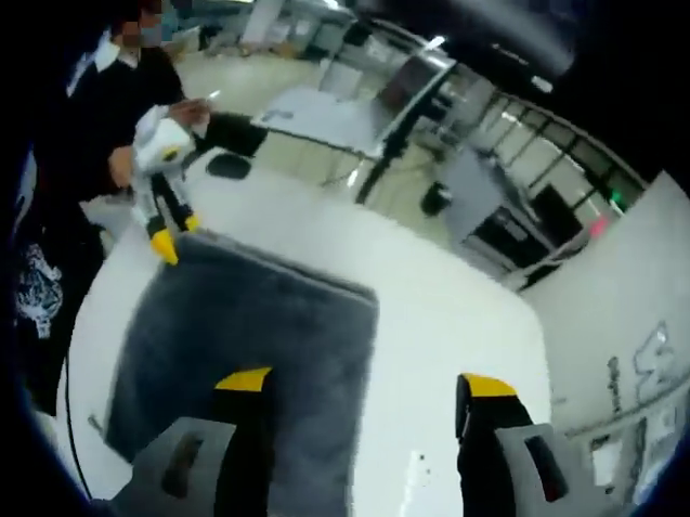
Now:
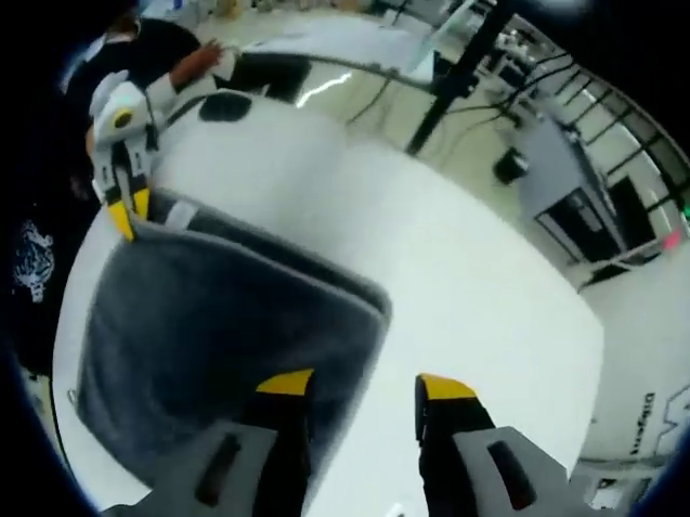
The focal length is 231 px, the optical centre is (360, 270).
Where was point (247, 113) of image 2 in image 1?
[249, 172]
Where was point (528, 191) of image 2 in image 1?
[453, 218]
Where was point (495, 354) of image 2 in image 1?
[444, 325]
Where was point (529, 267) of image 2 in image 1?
[455, 270]
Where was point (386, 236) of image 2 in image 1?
[359, 259]
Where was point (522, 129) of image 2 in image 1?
[443, 162]
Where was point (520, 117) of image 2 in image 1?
[441, 151]
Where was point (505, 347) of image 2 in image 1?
[449, 320]
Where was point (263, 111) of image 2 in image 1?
[259, 172]
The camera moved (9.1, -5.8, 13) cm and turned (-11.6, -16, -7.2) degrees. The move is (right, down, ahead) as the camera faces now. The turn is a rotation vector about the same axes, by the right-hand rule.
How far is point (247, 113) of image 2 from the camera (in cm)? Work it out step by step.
Match in image 1: (249, 172)
Lens distortion: too large to triangulate
Depth ≈ 27.1 cm
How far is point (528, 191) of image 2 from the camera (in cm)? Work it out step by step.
Match in image 1: (453, 218)
Lens distortion: too large to triangulate
Depth ≈ 150.1 cm
